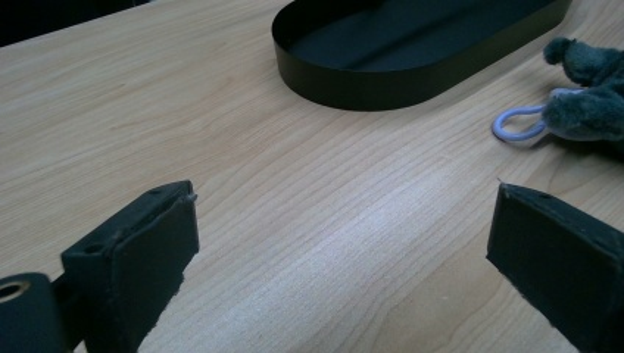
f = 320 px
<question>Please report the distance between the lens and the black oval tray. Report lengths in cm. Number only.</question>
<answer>26.6</answer>
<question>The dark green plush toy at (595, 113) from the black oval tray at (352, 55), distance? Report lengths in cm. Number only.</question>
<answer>16.9</answer>
